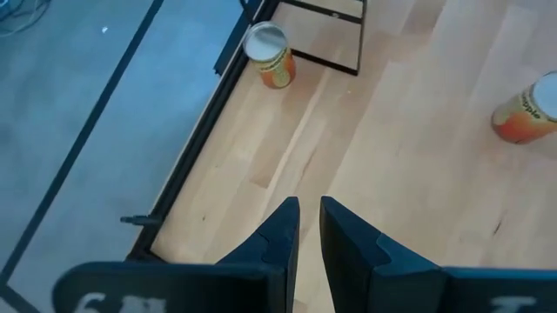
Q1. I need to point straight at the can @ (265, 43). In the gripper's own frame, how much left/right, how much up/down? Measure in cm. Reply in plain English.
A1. In gripper coordinates, pointing the fingers straight at the can @ (265, 43) calls for a shift of 3.5 cm left and 7.6 cm up.

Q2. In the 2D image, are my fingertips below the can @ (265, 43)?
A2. Yes.

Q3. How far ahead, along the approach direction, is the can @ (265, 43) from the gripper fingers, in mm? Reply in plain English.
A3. The approach-axis offset between the TCP and the can @ (265, 43) is 372 mm.

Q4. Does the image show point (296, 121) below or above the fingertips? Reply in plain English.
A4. In the image, point (296, 121) is above the fingertips.

